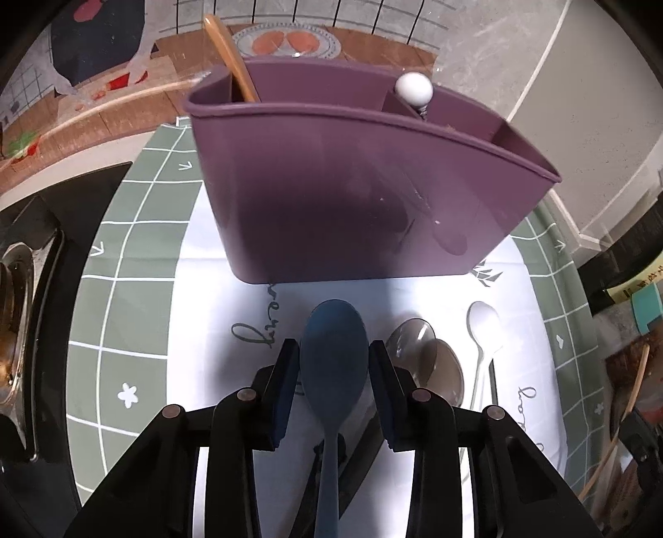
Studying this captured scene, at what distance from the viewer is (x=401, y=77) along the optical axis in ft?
0.34

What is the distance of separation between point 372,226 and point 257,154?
6.2 cm

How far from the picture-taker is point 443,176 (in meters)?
0.09

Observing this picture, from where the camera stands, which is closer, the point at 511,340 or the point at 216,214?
the point at 216,214

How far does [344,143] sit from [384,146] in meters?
0.01

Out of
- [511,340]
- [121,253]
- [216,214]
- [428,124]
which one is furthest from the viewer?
[511,340]

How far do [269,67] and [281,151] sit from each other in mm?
78

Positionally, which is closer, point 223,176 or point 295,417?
point 223,176

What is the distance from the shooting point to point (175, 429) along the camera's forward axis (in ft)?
0.18

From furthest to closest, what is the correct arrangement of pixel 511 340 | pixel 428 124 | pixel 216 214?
pixel 511 340, pixel 216 214, pixel 428 124

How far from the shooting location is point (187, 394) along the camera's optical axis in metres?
0.11

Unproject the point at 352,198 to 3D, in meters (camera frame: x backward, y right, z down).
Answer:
(-0.096, 0.008, -0.032)

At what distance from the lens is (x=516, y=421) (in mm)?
130

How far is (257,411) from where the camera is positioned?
0.236 ft

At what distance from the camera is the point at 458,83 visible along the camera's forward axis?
0.21 m

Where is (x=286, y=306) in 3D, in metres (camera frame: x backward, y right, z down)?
(-0.145, -0.027, 0.015)

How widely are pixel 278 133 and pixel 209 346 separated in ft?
0.37

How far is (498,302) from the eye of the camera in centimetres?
17.5

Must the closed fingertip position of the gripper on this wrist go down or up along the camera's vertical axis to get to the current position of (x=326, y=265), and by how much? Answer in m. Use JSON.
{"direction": "up", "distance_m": 0.042}

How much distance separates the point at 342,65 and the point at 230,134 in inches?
3.68

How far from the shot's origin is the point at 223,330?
13.1 centimetres

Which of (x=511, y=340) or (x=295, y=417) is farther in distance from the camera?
(x=511, y=340)

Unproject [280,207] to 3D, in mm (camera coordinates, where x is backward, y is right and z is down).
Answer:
(-95, -20, -28)

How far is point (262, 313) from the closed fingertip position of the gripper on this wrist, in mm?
44

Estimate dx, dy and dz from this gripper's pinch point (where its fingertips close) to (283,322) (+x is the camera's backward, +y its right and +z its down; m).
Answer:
(-0.010, -0.027, -0.011)

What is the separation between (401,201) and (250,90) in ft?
0.31

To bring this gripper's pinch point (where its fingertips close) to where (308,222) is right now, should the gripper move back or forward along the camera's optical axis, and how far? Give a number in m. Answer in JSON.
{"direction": "back", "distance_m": 0.025}
